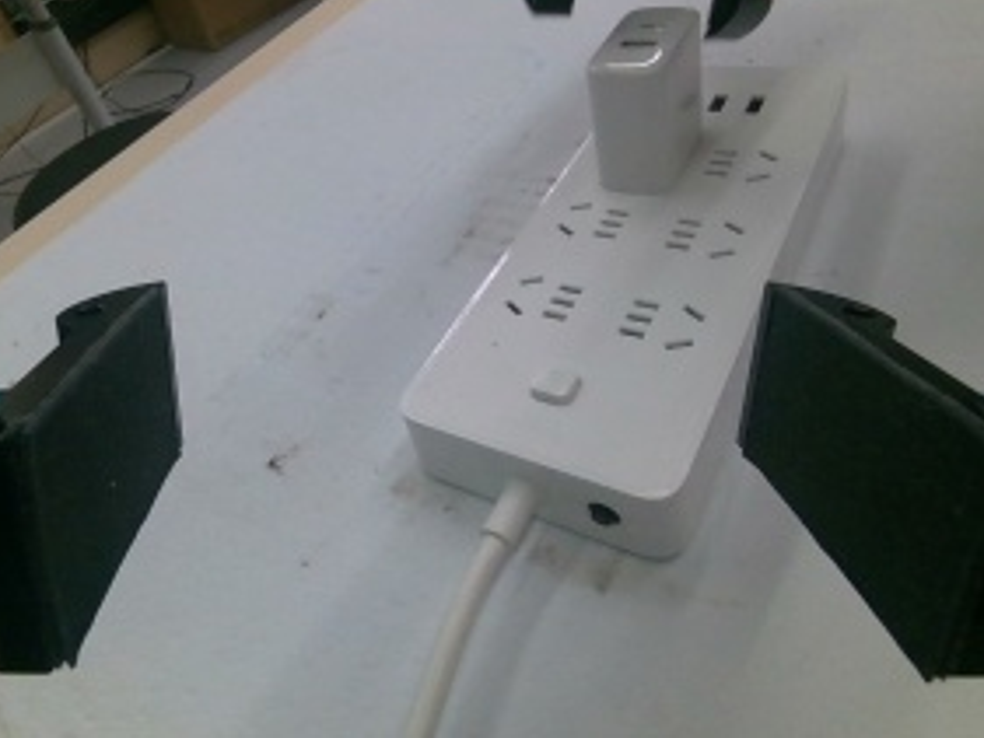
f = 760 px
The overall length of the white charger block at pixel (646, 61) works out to 6.3 centimeters.
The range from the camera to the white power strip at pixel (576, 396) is 21.9 centimeters.
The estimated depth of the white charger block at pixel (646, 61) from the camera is 24.9 centimeters.
